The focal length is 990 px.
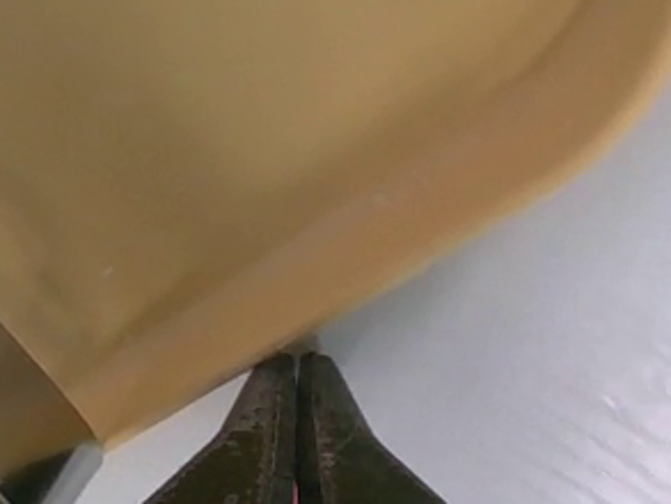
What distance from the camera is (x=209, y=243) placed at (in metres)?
0.143

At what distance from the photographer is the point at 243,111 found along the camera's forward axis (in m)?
0.132

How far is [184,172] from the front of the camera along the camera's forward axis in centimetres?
13.8

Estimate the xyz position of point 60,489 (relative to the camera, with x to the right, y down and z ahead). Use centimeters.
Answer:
(-4.0, 3.5, 14.3)

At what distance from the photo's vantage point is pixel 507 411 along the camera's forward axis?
5.84 inches

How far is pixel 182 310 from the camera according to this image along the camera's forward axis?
149mm

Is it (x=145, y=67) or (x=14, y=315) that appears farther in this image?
(x=14, y=315)

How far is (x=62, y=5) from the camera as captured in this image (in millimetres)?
130

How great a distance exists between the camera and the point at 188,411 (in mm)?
162

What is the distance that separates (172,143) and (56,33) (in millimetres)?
21

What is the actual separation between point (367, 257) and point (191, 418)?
0.159 ft

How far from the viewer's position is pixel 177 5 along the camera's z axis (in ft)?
0.416

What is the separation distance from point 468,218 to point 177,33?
0.147 ft

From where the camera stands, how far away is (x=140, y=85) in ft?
0.437

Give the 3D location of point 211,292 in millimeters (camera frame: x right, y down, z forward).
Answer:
(-19, 6, 146)

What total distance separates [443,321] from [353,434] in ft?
0.129

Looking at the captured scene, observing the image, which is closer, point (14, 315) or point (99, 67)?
point (99, 67)

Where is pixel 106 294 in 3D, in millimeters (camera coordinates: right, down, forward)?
(-35, 7, 151)

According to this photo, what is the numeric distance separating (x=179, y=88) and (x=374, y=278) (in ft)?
0.119

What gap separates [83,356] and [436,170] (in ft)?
0.218
